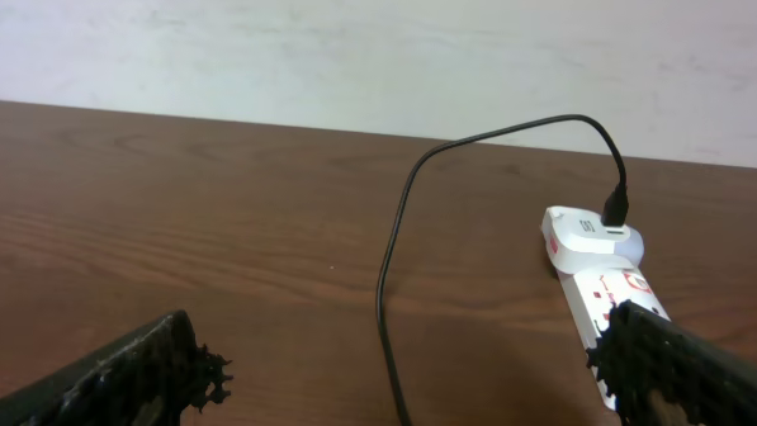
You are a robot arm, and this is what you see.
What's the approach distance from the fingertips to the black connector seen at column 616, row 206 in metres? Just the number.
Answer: 0.225
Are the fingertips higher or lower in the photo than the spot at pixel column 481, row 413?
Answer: higher
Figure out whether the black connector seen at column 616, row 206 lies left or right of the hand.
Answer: right
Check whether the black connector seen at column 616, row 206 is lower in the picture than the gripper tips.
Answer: no
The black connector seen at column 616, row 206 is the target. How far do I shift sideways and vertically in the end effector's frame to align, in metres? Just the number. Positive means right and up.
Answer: (0.177, -0.073)
